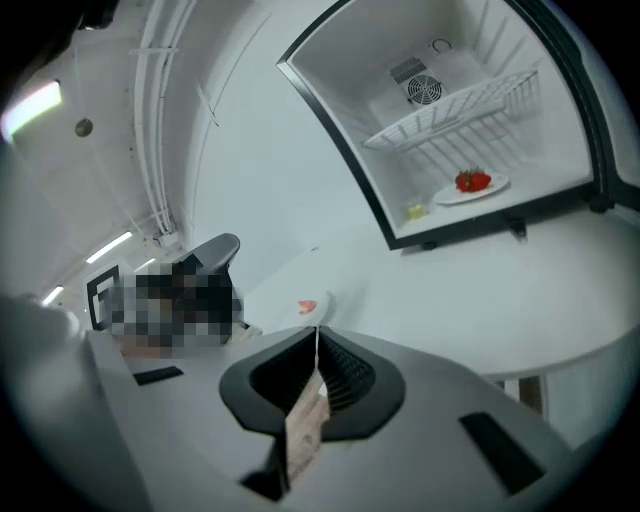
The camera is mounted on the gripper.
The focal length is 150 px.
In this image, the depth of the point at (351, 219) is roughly 28.2 inches.
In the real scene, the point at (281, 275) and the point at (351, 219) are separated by 17.2 inches, point to point.
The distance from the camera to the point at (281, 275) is 28.2 inches.
